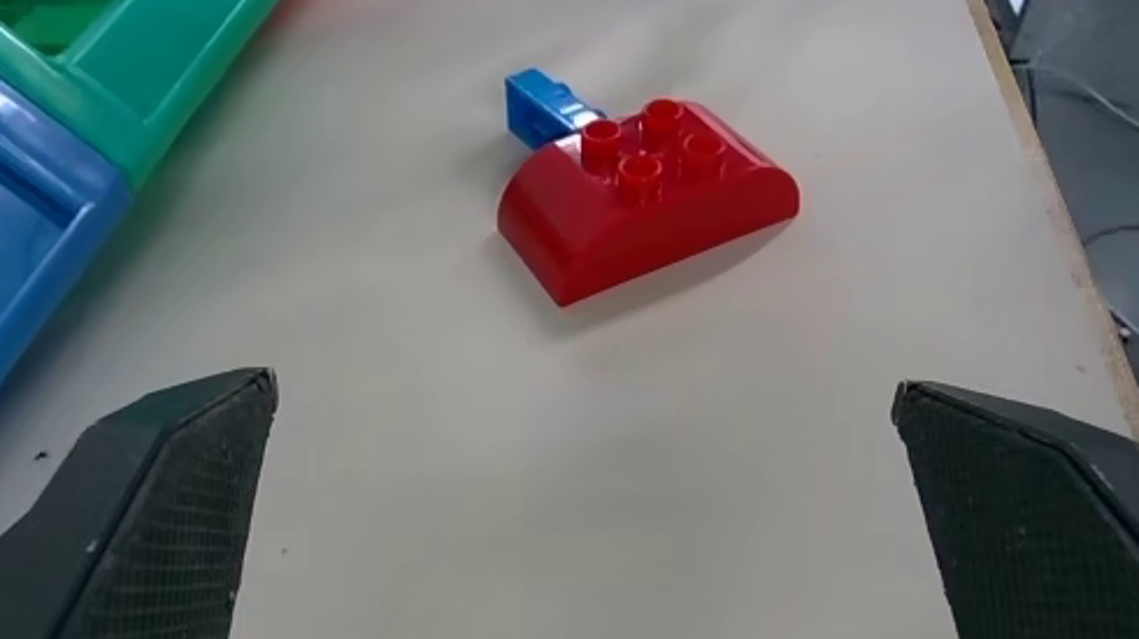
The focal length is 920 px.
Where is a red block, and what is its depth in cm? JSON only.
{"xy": [619, 200], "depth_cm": 20.3}
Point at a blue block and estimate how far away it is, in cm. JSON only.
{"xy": [547, 112], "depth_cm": 23.2}
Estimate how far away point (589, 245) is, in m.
0.199
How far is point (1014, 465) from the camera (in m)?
0.078
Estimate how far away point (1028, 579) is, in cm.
7.6
